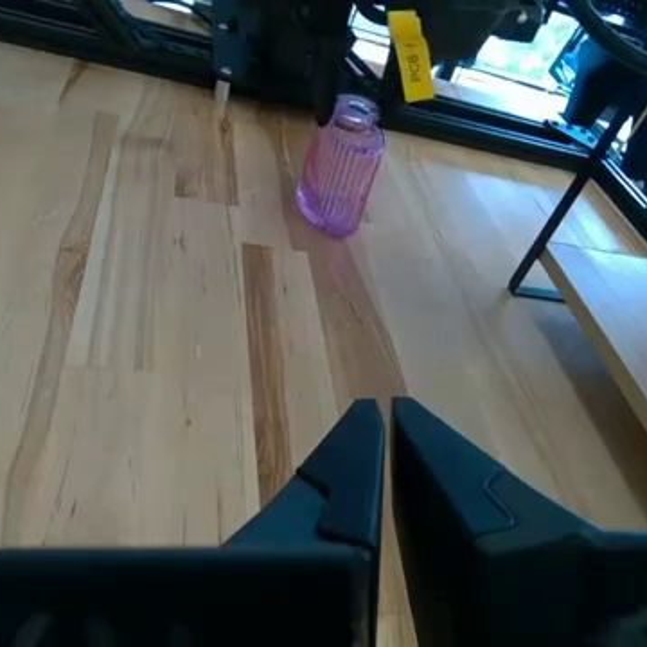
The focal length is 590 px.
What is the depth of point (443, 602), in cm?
6.9
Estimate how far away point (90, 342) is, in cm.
28.4
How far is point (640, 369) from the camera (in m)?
0.331
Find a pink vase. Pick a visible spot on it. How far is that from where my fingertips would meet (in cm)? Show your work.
Where the fingertips would meet: at (385, 425), depth: about 10.9 cm
Pink vase: at (347, 144), depth: about 38.4 cm
Forward = object depth - fingertip depth = 38.4 - 10.9 = 27.5 cm
Right of the fingertips: about 0.2 cm
Down from the fingertips: about -13.8 cm
Total distance = sqrt(forward^2 + right^2 + down^2) = sqrt(27.5^2 + 0.2^2 + (-13.8)^2) = 30.8 cm
